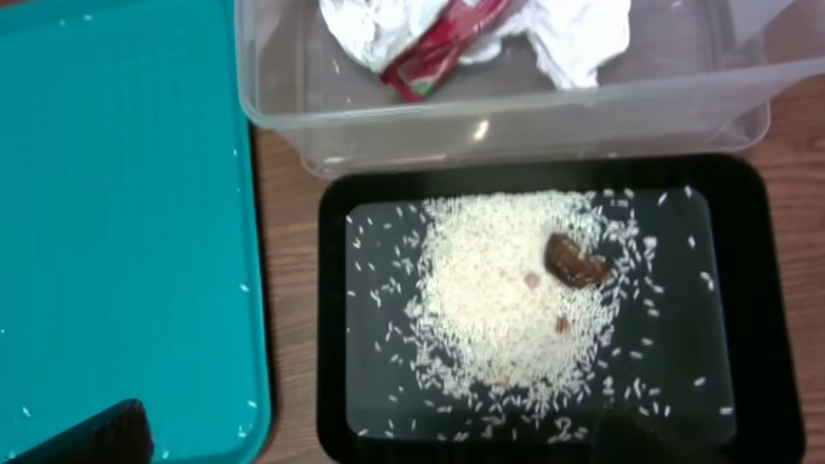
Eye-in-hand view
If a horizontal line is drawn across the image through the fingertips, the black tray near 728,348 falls above it.
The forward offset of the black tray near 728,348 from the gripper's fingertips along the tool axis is 0.171 m.
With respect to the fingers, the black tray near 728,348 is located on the right.
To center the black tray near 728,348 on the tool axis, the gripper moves 0.227 m right and 0.104 m down.
